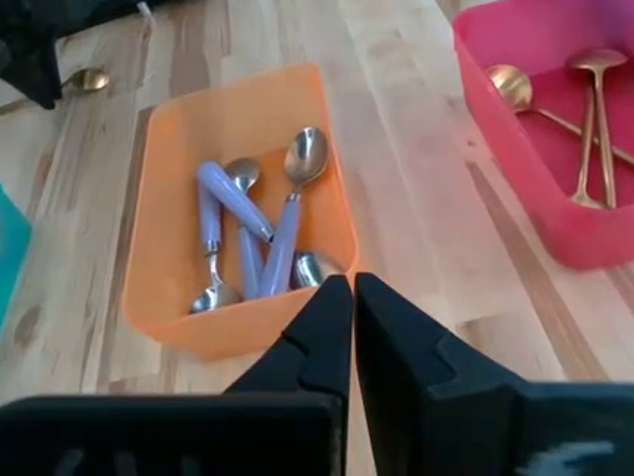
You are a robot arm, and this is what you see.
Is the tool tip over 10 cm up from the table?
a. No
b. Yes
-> b. Yes
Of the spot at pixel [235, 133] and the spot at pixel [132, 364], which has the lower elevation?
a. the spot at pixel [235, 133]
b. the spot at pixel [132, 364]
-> b. the spot at pixel [132, 364]
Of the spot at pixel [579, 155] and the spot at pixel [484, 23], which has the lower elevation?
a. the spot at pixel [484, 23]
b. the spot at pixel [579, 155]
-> b. the spot at pixel [579, 155]
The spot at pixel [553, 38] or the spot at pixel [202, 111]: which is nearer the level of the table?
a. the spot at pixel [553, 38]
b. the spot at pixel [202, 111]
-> a. the spot at pixel [553, 38]
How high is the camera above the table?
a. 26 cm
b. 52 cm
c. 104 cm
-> a. 26 cm
